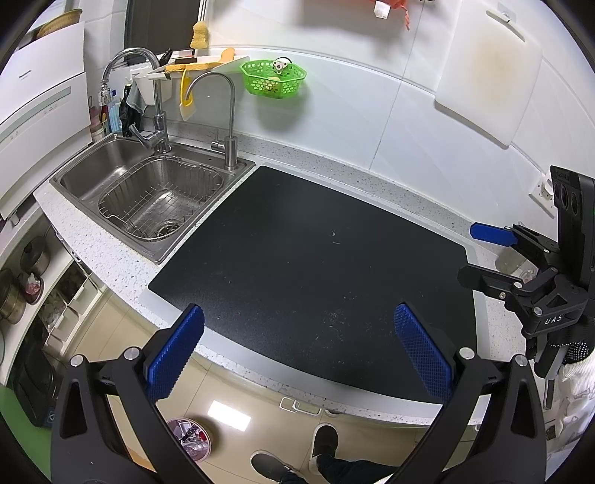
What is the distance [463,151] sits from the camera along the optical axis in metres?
0.433

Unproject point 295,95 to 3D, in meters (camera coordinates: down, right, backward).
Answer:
(-0.376, -0.003, -0.505)

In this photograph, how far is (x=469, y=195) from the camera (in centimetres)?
49.9

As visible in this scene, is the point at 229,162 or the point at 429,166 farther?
the point at 229,162

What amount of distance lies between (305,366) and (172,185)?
0.663m

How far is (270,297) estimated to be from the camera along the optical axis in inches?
14.33

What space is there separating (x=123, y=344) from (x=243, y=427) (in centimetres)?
76.2

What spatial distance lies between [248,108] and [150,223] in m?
0.456

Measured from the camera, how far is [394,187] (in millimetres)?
576

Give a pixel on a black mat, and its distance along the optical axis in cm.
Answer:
[316, 261], 43.0 cm

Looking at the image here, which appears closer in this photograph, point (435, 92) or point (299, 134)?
point (435, 92)

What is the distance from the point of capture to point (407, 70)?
1.199 feet

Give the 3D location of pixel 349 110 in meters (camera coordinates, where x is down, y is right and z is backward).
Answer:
(-0.322, 0.129, -0.491)

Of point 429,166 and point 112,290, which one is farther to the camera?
point 429,166

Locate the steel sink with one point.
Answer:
(86, 175)

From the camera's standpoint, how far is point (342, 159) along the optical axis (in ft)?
1.939

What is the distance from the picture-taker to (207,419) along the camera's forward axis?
756mm

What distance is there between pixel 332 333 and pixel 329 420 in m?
0.882

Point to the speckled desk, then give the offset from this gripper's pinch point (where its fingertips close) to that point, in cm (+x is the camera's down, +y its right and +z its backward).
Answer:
(112,261), offset (0.5, -36.4, -21.0)

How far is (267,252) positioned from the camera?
0.423m
